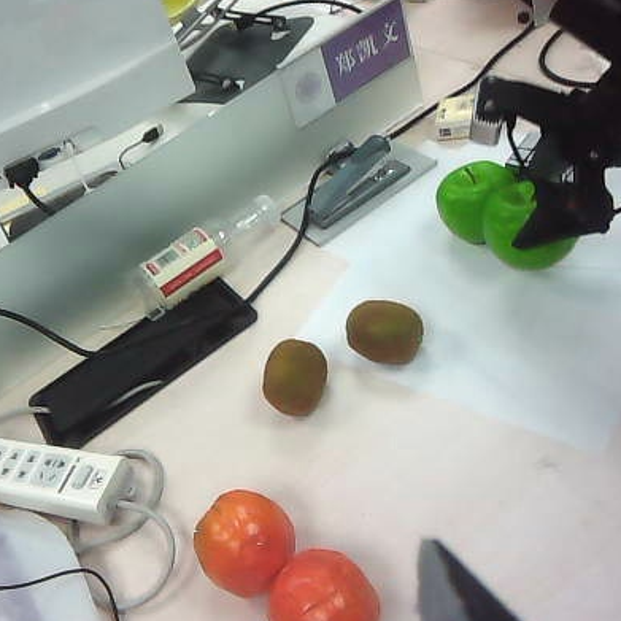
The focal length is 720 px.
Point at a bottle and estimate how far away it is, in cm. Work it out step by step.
Location: (194, 261)
Opposite edges: (141, 295), (275, 204)
Size in pixels = √((275 - 141)² + (295 - 204)²) = 162 px
Real size ≈ 19.6 cm
Depth = focal length · real size / size in pixels = 720 · 19.6 / 162 = 87.1 cm
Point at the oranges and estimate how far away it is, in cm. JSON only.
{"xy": [242, 539], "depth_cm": 53.8}
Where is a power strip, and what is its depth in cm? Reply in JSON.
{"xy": [38, 474], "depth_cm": 69.2}
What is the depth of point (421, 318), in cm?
71.4
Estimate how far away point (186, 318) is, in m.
0.82
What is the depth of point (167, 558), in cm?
62.4
